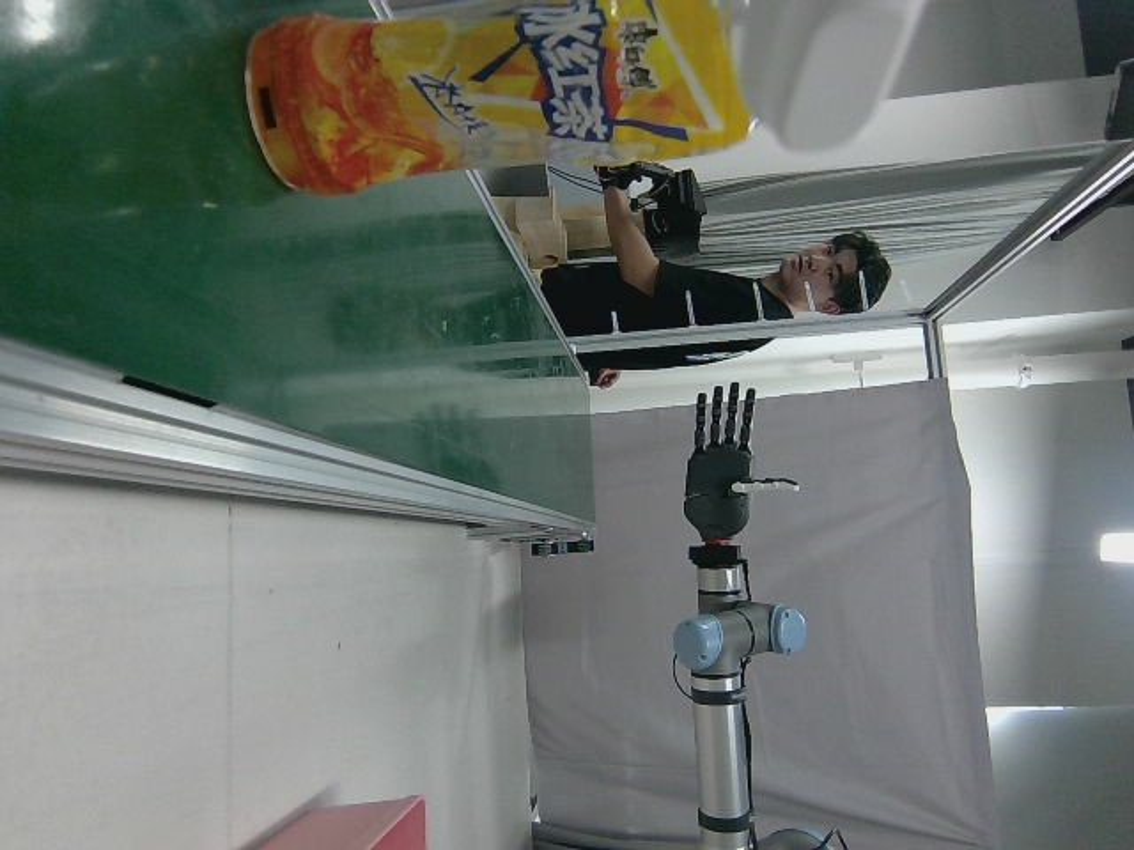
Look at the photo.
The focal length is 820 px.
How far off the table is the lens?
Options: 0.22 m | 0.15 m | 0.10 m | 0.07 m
0.15 m
